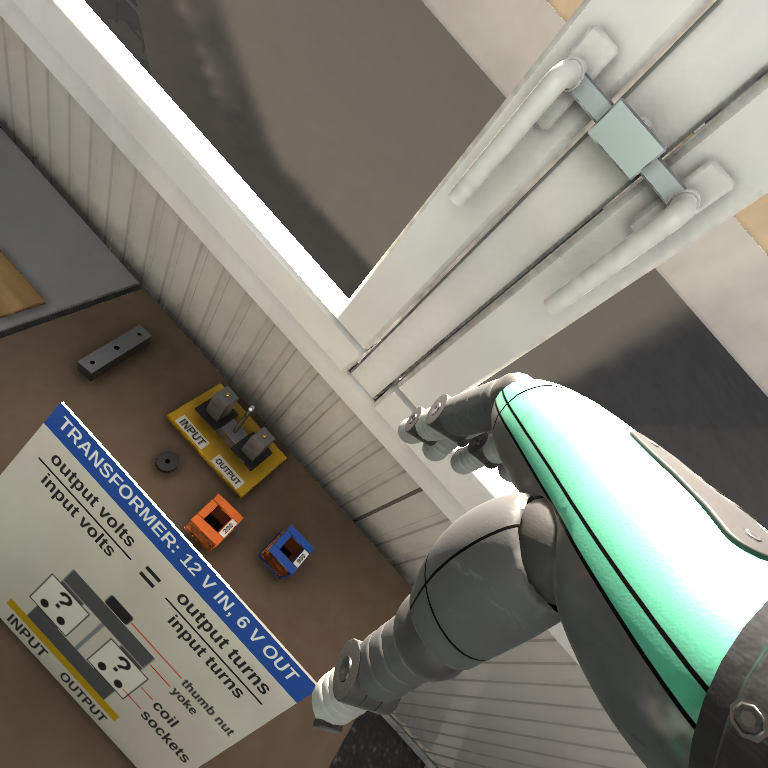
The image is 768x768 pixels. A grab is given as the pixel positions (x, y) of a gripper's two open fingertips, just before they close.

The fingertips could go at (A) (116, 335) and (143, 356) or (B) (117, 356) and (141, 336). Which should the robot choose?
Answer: A

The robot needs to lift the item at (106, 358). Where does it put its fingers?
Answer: [[97, 342], [140, 363]]

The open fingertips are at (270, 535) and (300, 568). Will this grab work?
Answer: Yes

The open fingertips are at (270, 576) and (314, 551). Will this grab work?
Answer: Yes

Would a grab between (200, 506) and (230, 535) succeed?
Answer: Yes

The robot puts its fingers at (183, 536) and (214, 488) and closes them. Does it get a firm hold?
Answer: Yes

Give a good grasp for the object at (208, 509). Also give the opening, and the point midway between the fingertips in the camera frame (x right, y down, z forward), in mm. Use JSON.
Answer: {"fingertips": [[196, 506], [230, 539]], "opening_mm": 80, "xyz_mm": [-283, 230, 706]}

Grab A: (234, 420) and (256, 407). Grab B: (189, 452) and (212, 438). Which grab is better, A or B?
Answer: A

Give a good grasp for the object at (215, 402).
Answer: [[240, 404], [251, 426]]

